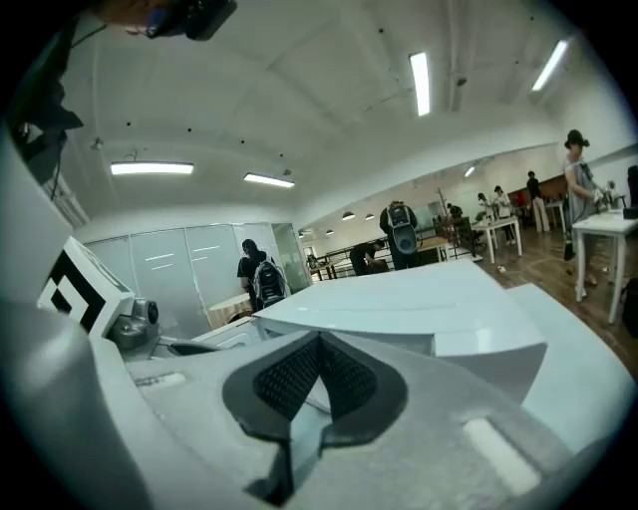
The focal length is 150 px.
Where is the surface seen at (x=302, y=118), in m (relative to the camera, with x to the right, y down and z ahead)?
(-0.353, -2.640, 2.266)

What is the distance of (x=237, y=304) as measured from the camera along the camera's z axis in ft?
6.615

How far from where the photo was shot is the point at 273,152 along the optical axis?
9.774 feet

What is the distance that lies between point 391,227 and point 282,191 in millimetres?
3784

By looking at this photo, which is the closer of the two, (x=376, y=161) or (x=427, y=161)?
(x=427, y=161)

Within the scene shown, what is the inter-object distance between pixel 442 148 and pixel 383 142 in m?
1.382

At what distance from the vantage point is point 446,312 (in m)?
0.127

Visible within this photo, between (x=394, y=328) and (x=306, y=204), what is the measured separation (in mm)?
4741

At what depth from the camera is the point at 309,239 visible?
5.211 metres

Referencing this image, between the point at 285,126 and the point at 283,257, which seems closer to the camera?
the point at 285,126

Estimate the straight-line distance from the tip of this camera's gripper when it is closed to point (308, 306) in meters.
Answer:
0.190

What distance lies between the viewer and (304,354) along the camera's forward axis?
0.271 feet

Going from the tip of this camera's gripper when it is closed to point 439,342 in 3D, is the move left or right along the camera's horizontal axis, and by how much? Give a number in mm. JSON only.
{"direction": "right", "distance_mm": 103}

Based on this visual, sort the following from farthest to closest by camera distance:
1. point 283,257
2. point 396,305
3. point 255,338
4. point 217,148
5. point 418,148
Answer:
point 283,257 > point 418,148 > point 217,148 > point 255,338 > point 396,305

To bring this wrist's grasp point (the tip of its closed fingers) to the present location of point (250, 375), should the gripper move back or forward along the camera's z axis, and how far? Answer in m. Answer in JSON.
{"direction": "back", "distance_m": 0.057}

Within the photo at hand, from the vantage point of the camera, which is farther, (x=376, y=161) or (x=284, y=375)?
(x=376, y=161)

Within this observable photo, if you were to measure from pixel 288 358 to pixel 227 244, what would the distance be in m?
3.687

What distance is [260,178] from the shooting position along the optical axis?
2.540 m

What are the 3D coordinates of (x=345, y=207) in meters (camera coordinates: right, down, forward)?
(0.680, -1.346, 4.047)

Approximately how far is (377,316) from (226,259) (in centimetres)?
354.5

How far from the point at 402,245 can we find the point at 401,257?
19.7cm

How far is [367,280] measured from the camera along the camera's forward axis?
365 mm

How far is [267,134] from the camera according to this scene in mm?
2429

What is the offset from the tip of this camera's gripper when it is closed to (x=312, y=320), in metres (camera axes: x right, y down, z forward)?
(-0.006, 0.045, 0.111)

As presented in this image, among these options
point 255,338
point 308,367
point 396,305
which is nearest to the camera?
point 308,367

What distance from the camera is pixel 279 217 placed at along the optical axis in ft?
14.654

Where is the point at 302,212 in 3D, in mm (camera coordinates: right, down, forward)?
(-591, -1386, 4682)
